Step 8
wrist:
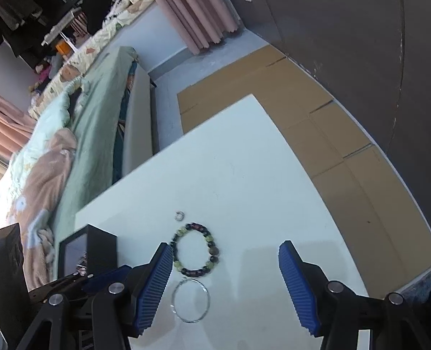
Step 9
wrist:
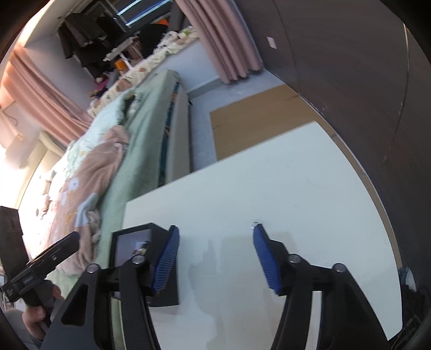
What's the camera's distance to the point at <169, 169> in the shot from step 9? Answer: 655 mm
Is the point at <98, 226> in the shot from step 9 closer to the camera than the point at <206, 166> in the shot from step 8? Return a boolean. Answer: false
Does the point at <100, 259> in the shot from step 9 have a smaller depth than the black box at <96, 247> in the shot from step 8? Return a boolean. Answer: false
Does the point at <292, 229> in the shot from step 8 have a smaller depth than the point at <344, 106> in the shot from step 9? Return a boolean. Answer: true
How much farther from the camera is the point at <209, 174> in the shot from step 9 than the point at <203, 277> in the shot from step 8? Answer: 70 mm
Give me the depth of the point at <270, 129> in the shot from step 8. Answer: 271 mm
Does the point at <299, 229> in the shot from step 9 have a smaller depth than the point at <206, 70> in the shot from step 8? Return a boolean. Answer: true
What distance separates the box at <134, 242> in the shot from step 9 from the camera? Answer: 259 mm
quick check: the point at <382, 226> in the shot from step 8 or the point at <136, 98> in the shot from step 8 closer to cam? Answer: the point at <382, 226> in the shot from step 8
